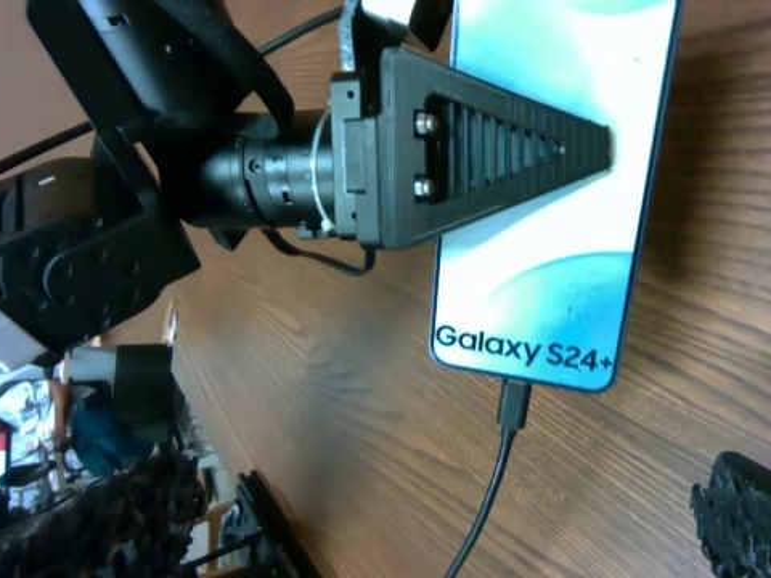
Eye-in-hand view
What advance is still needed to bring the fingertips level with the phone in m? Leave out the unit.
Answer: 0.108
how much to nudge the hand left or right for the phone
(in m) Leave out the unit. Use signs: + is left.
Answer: -0.029
